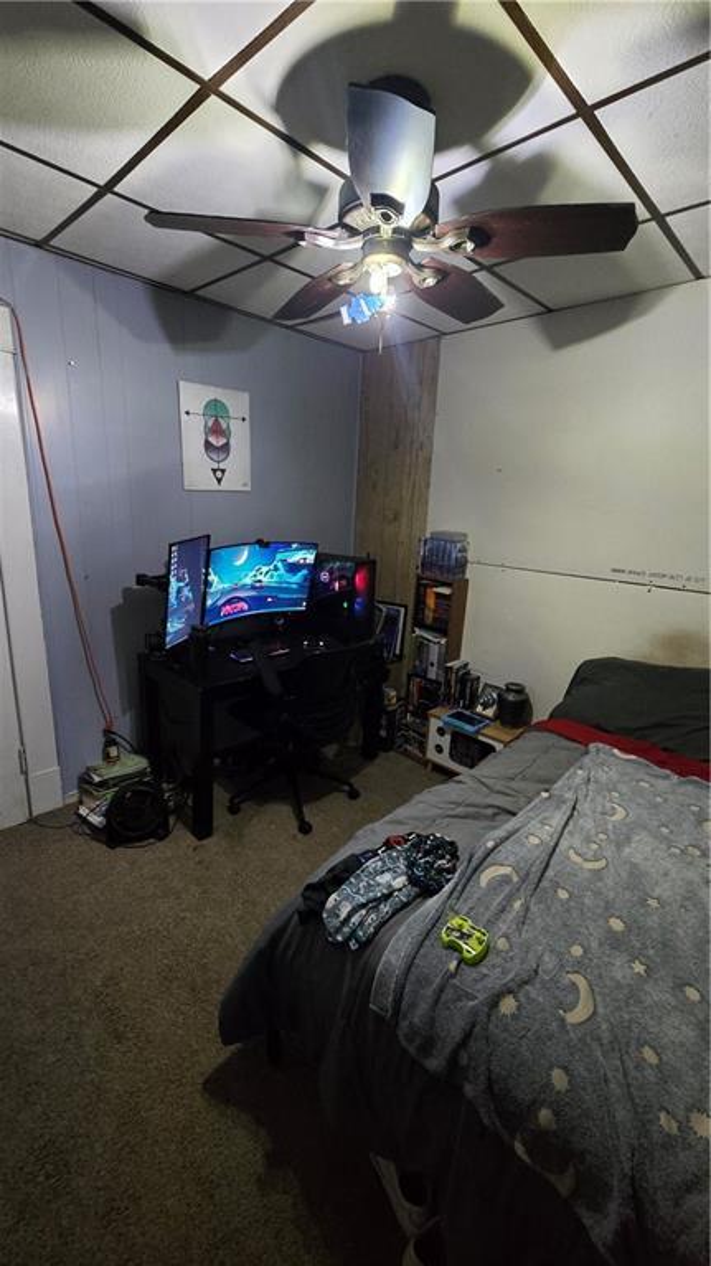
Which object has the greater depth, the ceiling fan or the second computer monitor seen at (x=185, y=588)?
the second computer monitor

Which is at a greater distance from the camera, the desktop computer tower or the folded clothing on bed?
the desktop computer tower

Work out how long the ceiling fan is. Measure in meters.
1.2 m

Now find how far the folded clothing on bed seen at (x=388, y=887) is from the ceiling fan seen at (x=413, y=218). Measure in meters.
1.7 m

